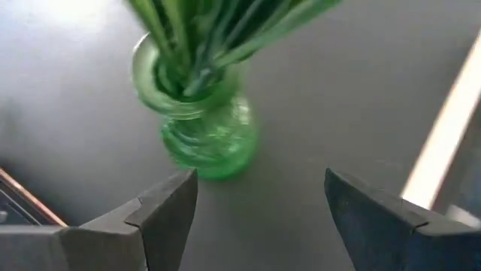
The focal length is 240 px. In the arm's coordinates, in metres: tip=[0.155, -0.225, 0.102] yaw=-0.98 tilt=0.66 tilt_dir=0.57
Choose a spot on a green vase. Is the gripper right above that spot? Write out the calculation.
Green vase: at (203, 129)
Spot straight below the gripper: (253, 197)
Error right in the image ≈ -0.034 m
Error up in the image ≈ 0.036 m
Image right, in the arm's axes = (cos(yaw), sin(yaw)) = (cos(-0.98), sin(-0.98)) = (0.557, -0.830)
Image up, in the arm's axes = (-sin(yaw), cos(yaw)) = (0.830, 0.557)
Move = error right × image right + error up × image up = -0.034 × (0.557, -0.830) + 0.036 × (0.830, 0.557) = (0.011, 0.048) m
Goal = tip + move = (0.155, -0.225) + (0.011, 0.048) = (0.166, -0.177) m
Length of the move = √(0.011² + 0.048²) = 0.049 m
Lined up (within 0.02 m)? 0.049 ≥ 0.02, so no
